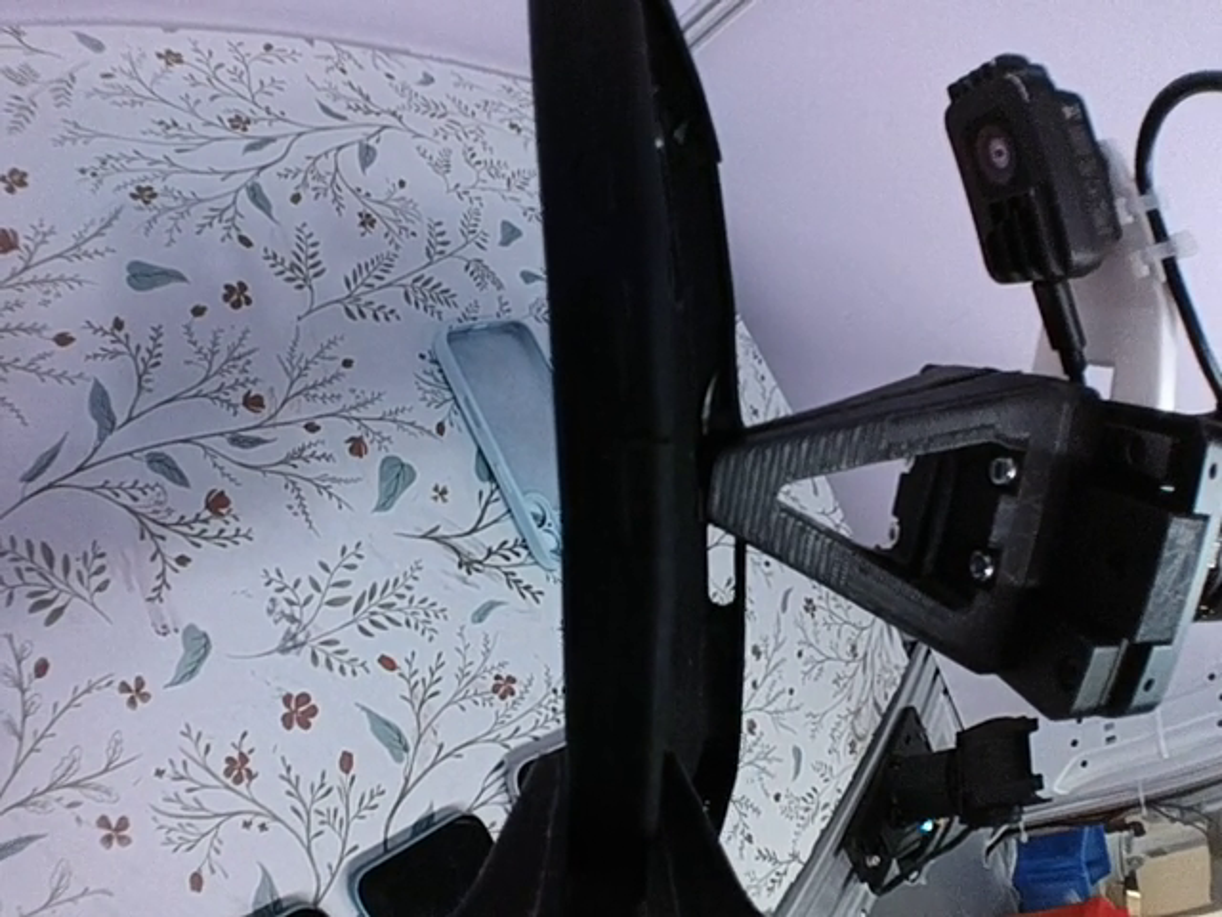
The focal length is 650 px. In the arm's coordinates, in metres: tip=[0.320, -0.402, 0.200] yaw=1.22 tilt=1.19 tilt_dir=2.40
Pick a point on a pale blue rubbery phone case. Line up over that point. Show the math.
Pale blue rubbery phone case: pixel (493, 363)
Going straight down, the gripper lands at: (276, 781)
Gap right in the image ≈ 0.075 m
Gap up in the image ≈ 0.248 m
Image right, in the arm's axes = (cos(yaw), sin(yaw)) = (cos(1.22), sin(1.22)) = (0.344, 0.939)
Image up, in the arm's axes = (-sin(yaw), cos(yaw)) = (-0.939, 0.344)
Move = gap right * image right + gap up * image up = 0.075 * (0.344, 0.939) + 0.248 * (-0.939, 0.344) = (-0.207, 0.156) m
New position = tip + move = (0.320, -0.402) + (-0.207, 0.156) = (0.113, -0.246) m
Distance to move = sqrt((-0.207)^2 + 0.156^2) = 0.259 m
Lined up already (within 0.02 m)? 0.259 >= 0.02, so no
